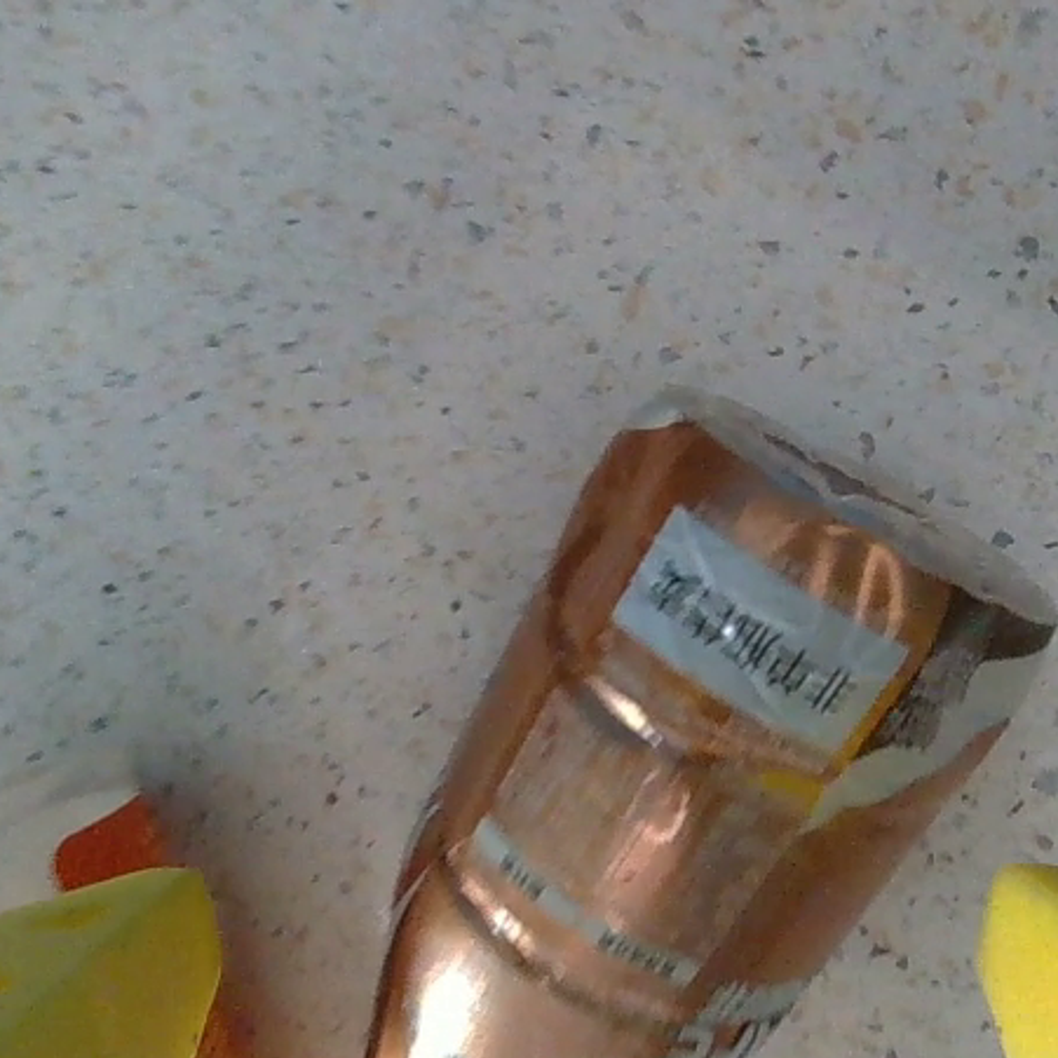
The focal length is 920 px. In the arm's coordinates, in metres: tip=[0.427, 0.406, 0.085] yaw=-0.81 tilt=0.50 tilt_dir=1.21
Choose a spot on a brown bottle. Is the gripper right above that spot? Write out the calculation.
Brown bottle: at (721, 777)
Spot straight below the gripper: (614, 883)
Error right in the picture ≈ 0.012 m
Error up in the picture ≈ 0.013 m
Picture right, in the arm's axes = (cos(yaw), sin(yaw)) = (cos(-0.81), sin(-0.81)) = (0.689, -0.724)
Picture up, in the arm's axes = (-sin(yaw), cos(yaw)) = (0.724, 0.689)
Move = error right · picture right + error up · picture up = 0.012 · (0.689, -0.724) + 0.013 · (0.724, 0.689) = (0.018, 0.000) m
Goal = tip + move = (0.427, 0.406) + (0.018, 0.000) = (0.445, 0.406) m
Length of the move = √(0.018² + 0.000²) = 0.018 m
Lined up (within 0.02 m)? 0.018 < 0.02, so yes
